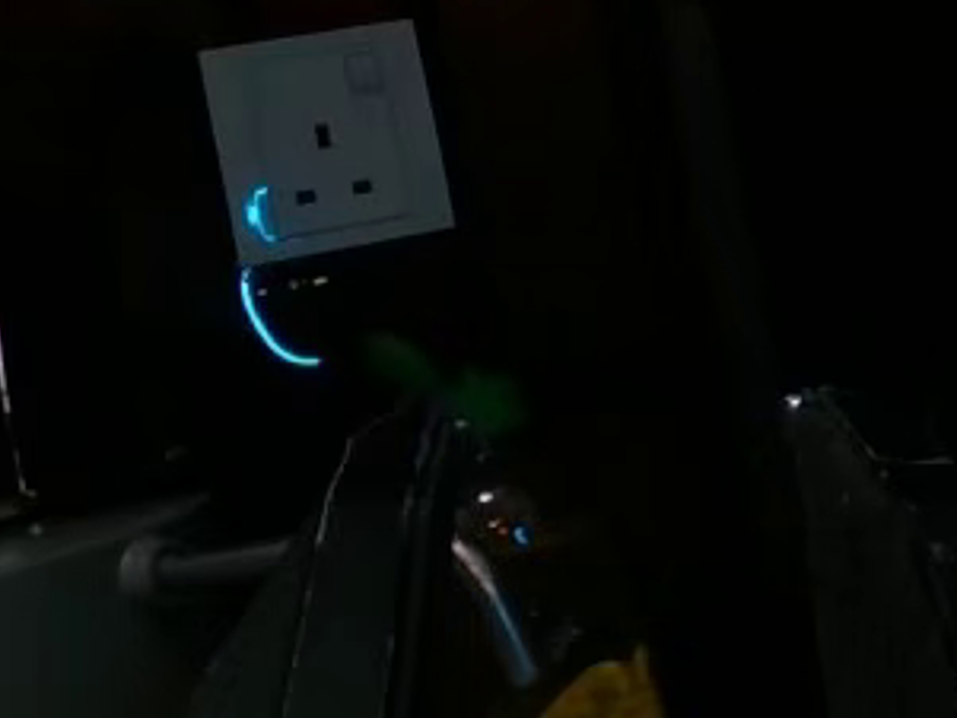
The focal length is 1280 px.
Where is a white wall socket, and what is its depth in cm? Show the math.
Location: (322, 115)
Opposite edges: (306, 35), (346, 245)
Size in the image = √((346 − 306)² + (245 − 35)²) = 214 px
True size ≈ 8.4 cm
Depth = focal length × true size / size in the image = 1280 × 8.4 / 214 = 50.2 cm
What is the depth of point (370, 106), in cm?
50.2
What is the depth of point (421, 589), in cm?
7.9
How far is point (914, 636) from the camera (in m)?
0.079
